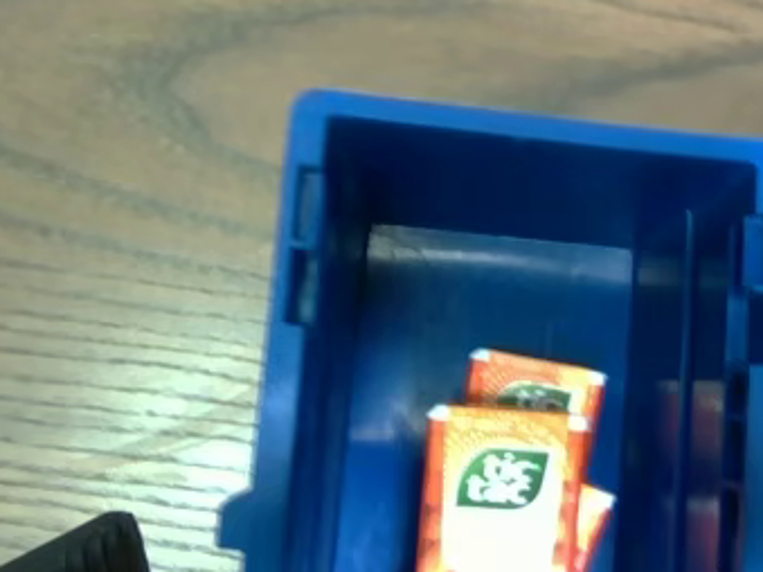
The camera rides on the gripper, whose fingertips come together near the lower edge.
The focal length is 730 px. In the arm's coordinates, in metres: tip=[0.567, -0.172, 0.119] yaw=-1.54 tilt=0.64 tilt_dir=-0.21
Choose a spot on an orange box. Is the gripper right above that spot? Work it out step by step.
Orange box: at (500, 478)
Spot straight below the gripper: (447, 500)
Offset right in the image ≈ 0.012 m
Offset up in the image ≈ 0.006 m
Image right, in the arm's axes = (cos(yaw), sin(yaw)) = (cos(-1.54), sin(-1.54)) = (0.031, -1.000)
Image up, in the arm's axes = (-sin(yaw), cos(yaw)) = (1.000, 0.031)
Move = offset right * image right + offset up * image up = 0.012 * (0.031, -1.000) + 0.006 * (1.000, 0.031) = (0.006, -0.012) m
Goal = tip + move = (0.567, -0.172) + (0.006, -0.012) = (0.573, -0.184) m
Length of the move = sqrt(0.006^2 + (-0.012)^2) = 0.013 m
Lined up (within 0.02 m)? 0.013 < 0.02, so yes
